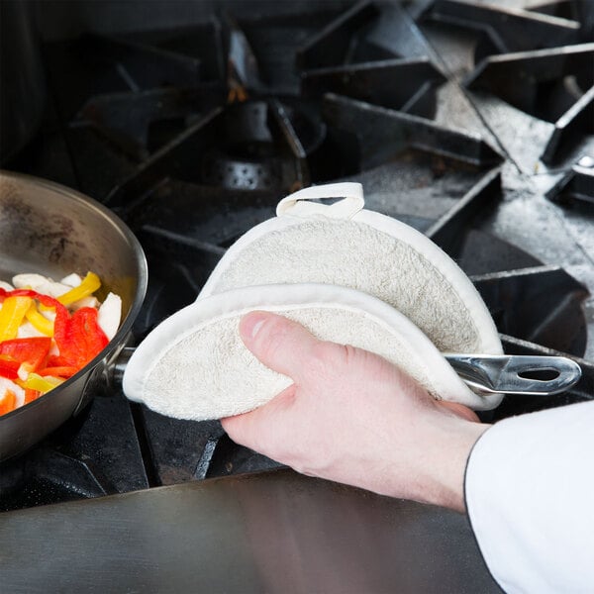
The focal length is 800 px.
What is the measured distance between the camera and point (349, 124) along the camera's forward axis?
43.1 inches

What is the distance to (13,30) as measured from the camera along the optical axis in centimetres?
100

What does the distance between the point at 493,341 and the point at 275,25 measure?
3.02 feet

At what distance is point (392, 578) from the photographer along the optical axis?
54cm

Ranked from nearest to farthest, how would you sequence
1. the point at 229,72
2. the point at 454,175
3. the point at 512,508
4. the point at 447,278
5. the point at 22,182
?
the point at 512,508 < the point at 447,278 < the point at 22,182 < the point at 454,175 < the point at 229,72

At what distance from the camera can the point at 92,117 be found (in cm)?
111

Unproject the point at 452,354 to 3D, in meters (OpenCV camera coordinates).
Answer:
(0.11, 0.04, 0.56)

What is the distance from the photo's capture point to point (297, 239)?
0.60 metres

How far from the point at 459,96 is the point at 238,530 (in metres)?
0.78

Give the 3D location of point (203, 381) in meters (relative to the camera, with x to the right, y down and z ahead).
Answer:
(-0.07, 0.06, 0.58)

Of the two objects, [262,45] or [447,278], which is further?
[262,45]

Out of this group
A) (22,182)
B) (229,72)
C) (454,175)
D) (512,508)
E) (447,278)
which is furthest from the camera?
(229,72)

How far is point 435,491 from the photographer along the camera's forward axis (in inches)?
20.6

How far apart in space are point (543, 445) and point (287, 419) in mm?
175

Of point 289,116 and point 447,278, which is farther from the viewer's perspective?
point 289,116

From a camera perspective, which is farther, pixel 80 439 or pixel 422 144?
pixel 422 144

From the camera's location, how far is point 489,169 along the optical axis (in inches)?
39.4

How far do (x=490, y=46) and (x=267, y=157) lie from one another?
1.41 ft

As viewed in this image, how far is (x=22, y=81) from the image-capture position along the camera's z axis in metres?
1.03

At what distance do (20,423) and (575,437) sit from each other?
0.37 m

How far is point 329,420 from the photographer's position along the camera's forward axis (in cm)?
55

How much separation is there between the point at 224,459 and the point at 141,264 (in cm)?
18

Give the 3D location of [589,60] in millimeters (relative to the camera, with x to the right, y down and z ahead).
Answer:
(423, -342, 1159)
